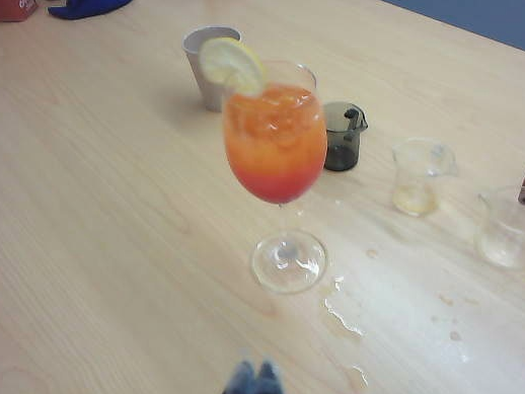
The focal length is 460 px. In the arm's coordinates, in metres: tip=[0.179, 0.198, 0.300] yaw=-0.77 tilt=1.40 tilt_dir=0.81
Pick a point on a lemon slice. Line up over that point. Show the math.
Lemon slice: at (228, 62)
Where the gripper would land: below the image
Gap right in the image: about -0.048 m
Gap up in the image: about 0.248 m
Image right, in the arm's axes = (cos(yaw), sin(yaw)) = (cos(-0.77), sin(-0.77)) = (0.718, -0.696)
Image up, in the arm's axes = (-sin(yaw), cos(yaw)) = (0.696, 0.718)
Move = gap right * image right + gap up * image up = -0.048 * (0.718, -0.696) + 0.248 * (0.696, 0.718) = (0.138, 0.211) m
Goal = tip + move = (0.179, 0.198) + (0.138, 0.211) = (0.317, 0.409) m
Distance to move = sqrt(0.138^2 + 0.211^2) = 0.252 m
Lined up already (within 0.02 m)? 0.252 >= 0.02, so no
